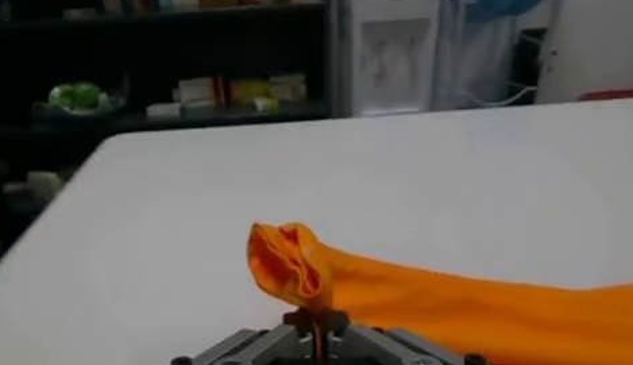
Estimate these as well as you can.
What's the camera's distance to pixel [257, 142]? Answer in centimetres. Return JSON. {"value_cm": 58.7}
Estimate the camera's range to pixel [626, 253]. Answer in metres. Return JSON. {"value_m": 0.354}
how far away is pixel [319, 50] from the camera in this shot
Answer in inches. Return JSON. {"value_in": 74.1}
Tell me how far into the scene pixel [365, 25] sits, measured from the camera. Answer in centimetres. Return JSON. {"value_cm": 153.5}
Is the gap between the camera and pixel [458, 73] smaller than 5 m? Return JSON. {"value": true}
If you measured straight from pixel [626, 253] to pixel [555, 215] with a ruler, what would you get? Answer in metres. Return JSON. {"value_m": 0.065}
